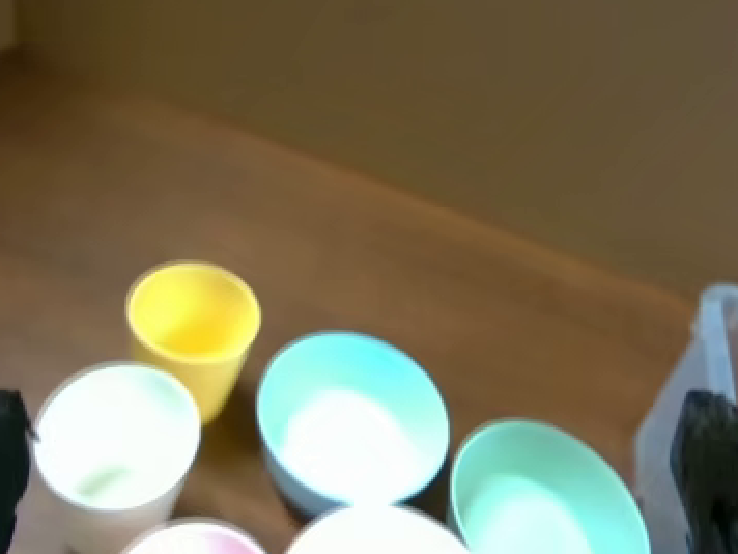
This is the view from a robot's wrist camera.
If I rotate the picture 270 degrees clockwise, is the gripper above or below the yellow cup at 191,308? above
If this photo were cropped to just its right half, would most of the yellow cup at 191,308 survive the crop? no
